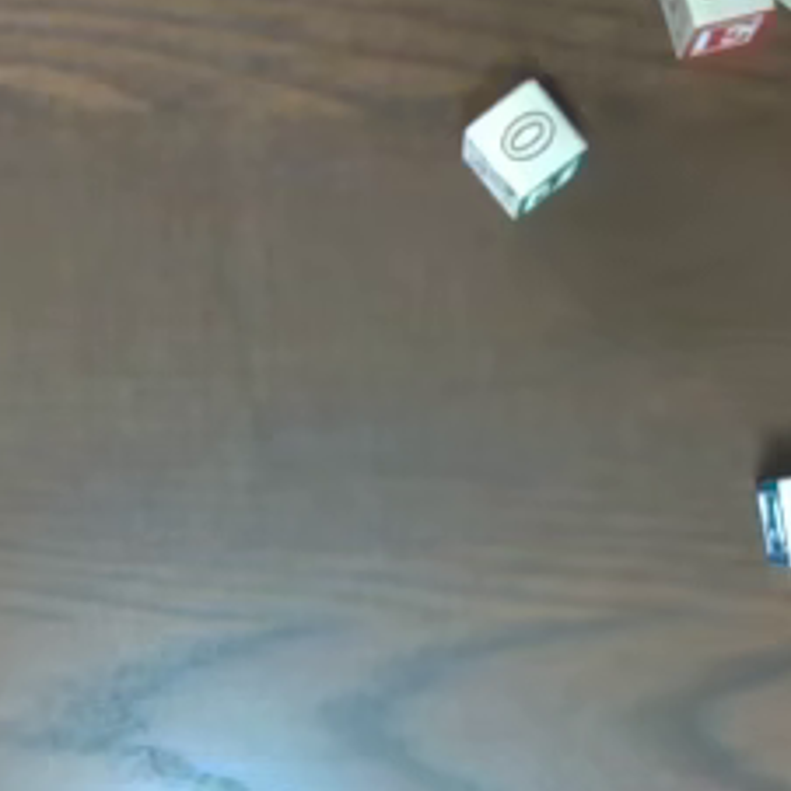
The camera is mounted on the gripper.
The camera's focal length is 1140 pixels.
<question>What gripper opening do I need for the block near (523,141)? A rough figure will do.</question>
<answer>About 3 centimeters across.</answer>
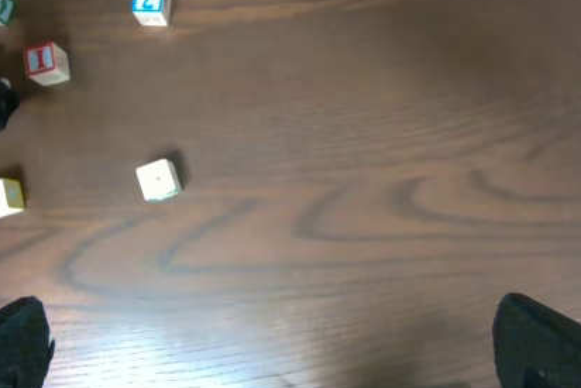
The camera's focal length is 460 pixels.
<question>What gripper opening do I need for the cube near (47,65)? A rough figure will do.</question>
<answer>About 4 centimeters across.</answer>
